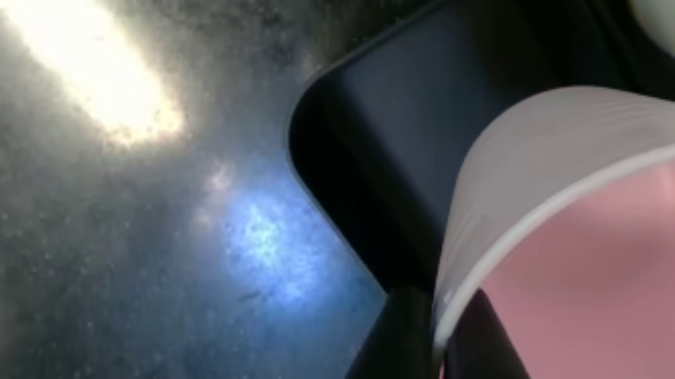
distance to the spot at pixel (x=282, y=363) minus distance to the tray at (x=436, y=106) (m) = 0.035
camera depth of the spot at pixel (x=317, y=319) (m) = 0.238
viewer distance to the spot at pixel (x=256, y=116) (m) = 0.212
